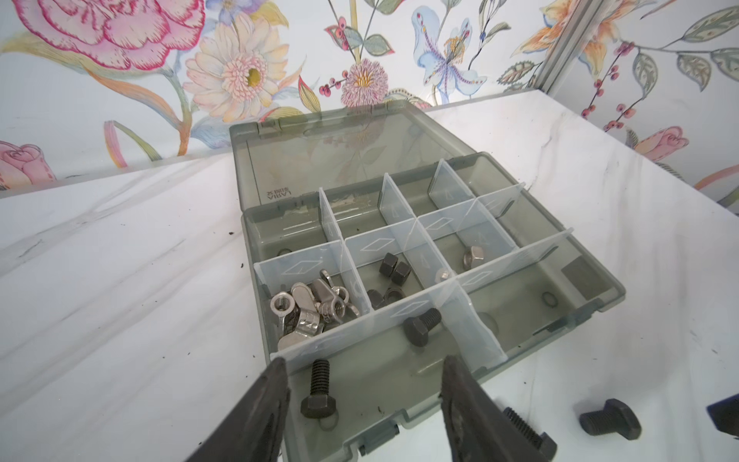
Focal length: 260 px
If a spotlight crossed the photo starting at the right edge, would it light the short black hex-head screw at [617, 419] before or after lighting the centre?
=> before
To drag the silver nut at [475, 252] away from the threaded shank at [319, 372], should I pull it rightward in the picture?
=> yes
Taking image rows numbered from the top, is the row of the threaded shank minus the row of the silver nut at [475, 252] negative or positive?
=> positive
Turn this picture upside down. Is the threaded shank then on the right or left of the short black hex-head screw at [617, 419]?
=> right
